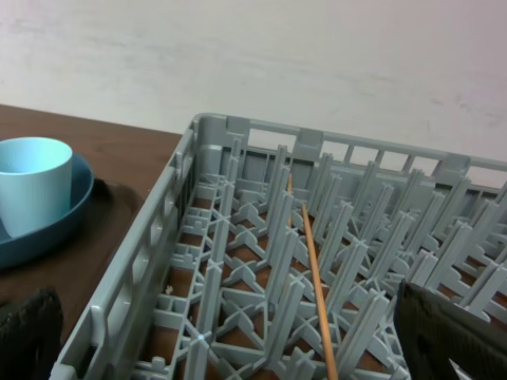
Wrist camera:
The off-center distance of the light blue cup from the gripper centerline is nineteen centimetres left.
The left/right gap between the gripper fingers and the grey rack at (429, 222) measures twenty-three centimetres right.
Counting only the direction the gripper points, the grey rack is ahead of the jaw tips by twenty-seven centimetres.
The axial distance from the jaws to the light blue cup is twenty-four centimetres.
